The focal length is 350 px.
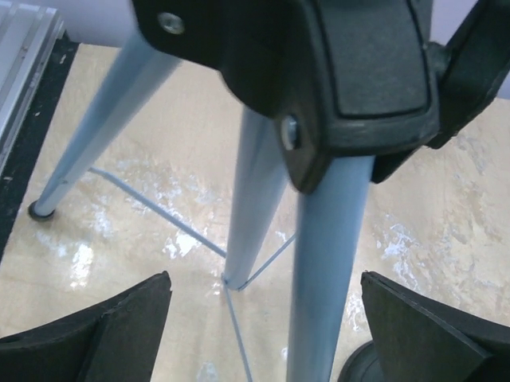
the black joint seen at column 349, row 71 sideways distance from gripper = 0.5 inches to the right
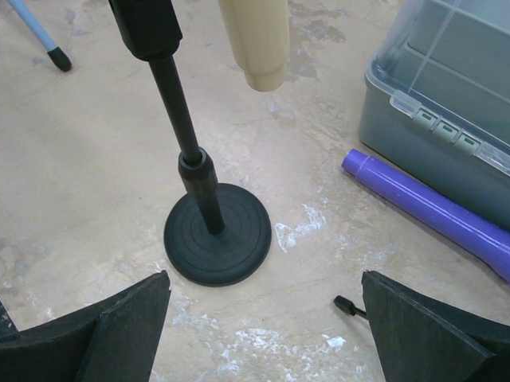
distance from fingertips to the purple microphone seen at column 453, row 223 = 10.6 inches
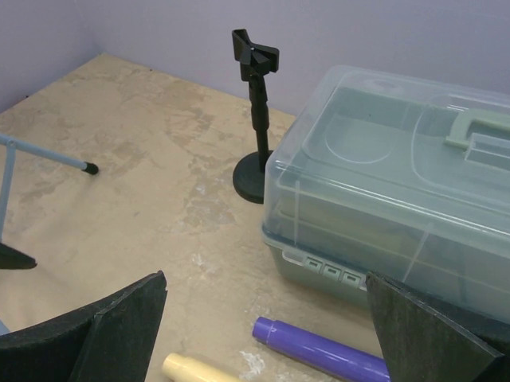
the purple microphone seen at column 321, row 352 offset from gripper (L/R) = 2.3 inches to the right
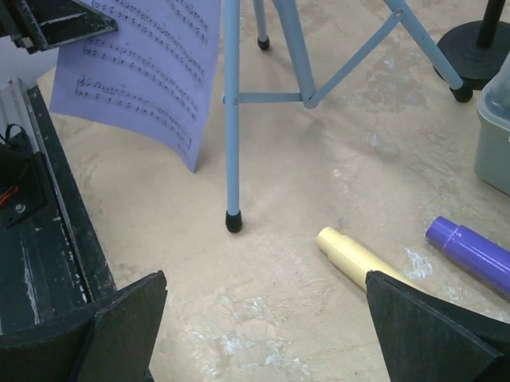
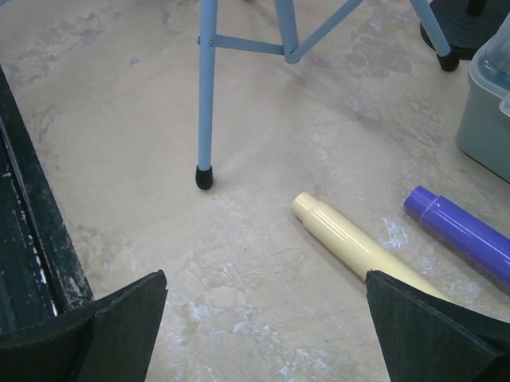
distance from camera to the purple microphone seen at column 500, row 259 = 10.9 inches
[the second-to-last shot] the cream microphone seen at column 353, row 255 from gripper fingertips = 7.9 inches
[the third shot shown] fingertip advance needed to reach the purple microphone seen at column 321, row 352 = 3.0 inches
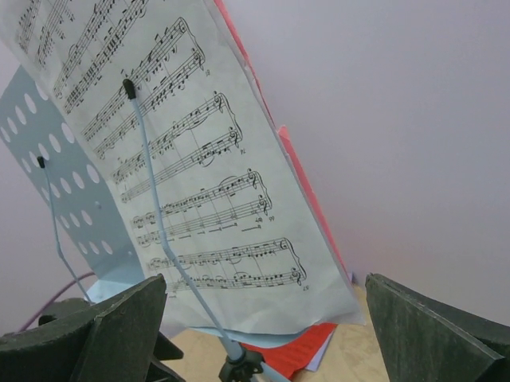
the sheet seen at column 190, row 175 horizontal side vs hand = left
